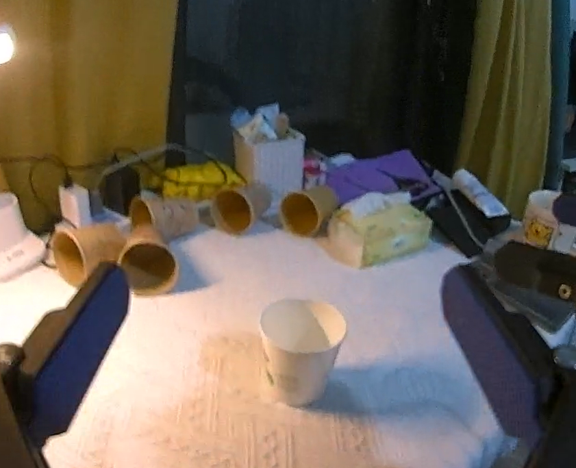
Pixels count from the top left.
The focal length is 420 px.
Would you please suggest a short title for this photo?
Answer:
Robot gripper approaching a cup
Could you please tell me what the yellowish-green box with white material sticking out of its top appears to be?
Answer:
It appears to be a box of tissues.
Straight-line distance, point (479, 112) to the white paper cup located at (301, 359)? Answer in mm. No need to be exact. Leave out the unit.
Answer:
1053
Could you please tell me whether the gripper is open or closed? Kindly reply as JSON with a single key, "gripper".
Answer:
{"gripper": "open"}
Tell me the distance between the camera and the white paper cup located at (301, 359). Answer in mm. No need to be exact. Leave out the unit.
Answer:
319
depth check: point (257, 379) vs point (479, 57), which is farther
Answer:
point (479, 57)
